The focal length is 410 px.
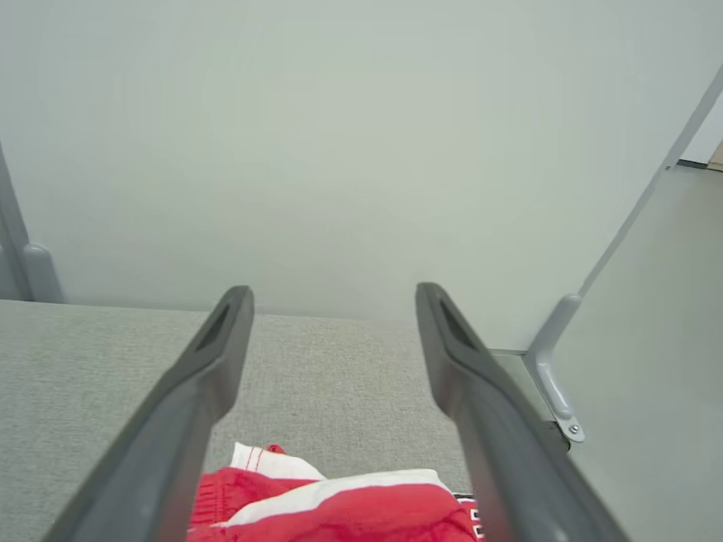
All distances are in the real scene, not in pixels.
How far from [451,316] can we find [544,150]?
0.64 meters

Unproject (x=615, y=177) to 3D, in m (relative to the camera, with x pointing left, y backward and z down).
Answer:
(-0.407, -0.691, -0.152)

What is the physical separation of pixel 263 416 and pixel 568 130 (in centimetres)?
60.0

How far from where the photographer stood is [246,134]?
1.787 ft

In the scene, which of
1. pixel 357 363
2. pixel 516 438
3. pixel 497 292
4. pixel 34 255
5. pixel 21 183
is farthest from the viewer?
pixel 497 292

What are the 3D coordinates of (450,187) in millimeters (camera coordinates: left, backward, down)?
(-139, -658, -131)

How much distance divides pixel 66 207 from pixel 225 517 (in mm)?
548

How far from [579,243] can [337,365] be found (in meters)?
0.60

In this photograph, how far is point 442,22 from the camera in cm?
51.0

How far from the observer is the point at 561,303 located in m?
0.87

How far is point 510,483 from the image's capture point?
64 mm

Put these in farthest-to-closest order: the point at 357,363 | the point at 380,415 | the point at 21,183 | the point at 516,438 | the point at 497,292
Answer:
the point at 497,292
the point at 21,183
the point at 357,363
the point at 380,415
the point at 516,438

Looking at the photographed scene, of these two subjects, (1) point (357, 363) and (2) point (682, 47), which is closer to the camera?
(1) point (357, 363)

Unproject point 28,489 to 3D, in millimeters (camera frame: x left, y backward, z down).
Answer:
(198, -220, 132)

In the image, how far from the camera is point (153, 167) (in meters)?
0.55

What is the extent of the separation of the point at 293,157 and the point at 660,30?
523 millimetres

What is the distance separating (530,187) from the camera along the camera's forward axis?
68.4cm

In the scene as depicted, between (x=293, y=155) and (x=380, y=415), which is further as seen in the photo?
(x=293, y=155)

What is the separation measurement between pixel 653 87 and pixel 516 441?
29.06 inches

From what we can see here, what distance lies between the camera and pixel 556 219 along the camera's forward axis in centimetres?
73.6

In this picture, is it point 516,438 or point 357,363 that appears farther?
point 357,363

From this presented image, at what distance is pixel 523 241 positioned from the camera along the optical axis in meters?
0.75

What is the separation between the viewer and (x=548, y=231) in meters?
0.75
